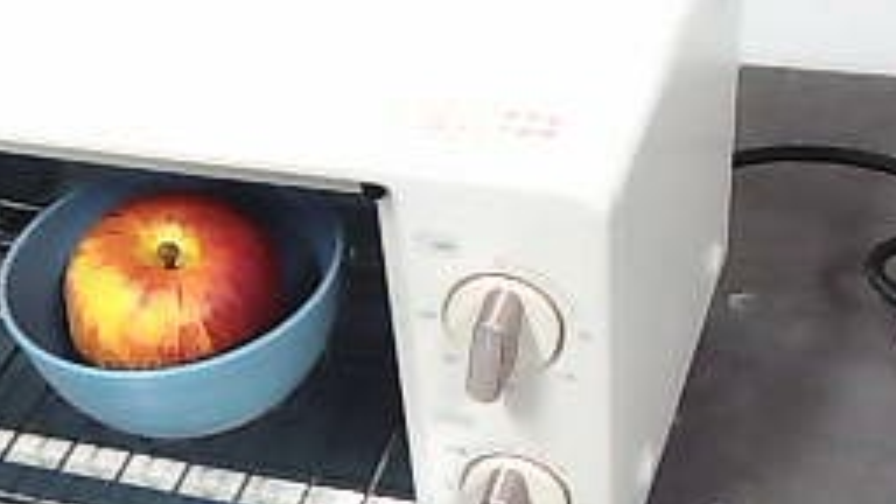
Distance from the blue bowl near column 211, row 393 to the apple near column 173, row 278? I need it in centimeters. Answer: ~4.1 cm
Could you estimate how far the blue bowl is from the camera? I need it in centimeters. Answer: ~50.6 cm
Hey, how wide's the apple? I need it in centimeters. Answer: ~7.2 cm
